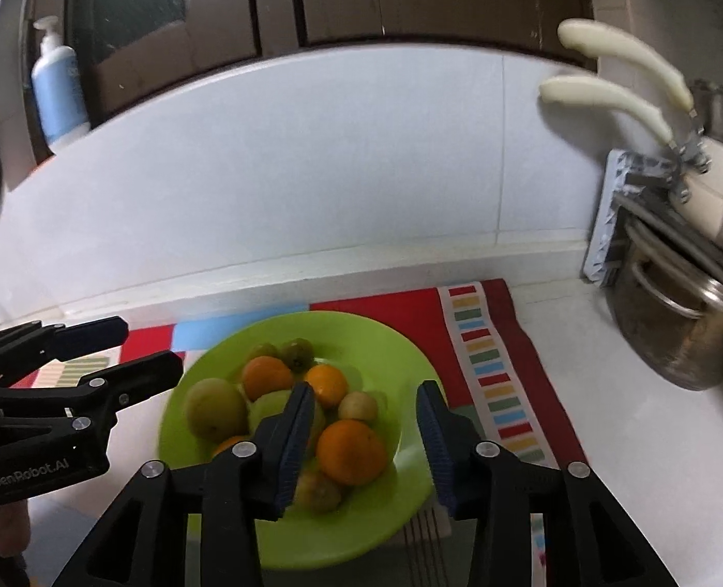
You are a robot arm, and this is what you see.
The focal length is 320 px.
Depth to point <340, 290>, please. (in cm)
31.4 cm
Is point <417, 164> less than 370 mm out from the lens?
yep
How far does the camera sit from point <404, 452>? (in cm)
18.3 cm
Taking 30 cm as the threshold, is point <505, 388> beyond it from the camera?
nope
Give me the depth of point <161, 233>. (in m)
0.277 m
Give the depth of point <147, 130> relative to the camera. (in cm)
21.4 cm
